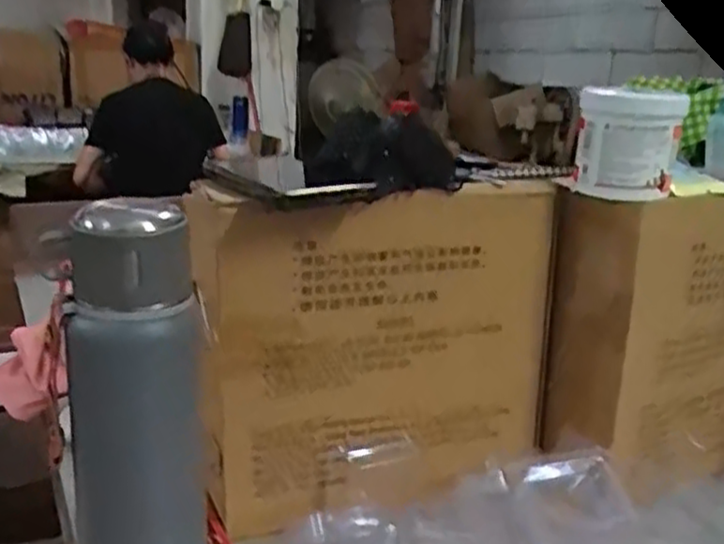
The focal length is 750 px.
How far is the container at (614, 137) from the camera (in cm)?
57.2
